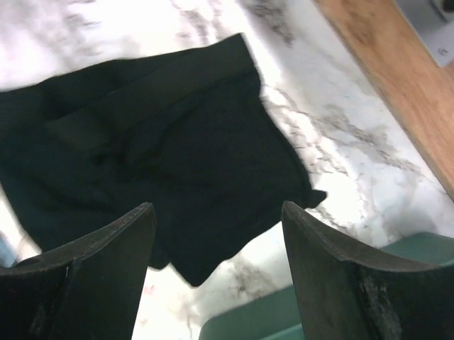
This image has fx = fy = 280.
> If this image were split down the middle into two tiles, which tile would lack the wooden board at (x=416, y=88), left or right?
Left
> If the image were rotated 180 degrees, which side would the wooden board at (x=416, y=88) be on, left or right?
Left
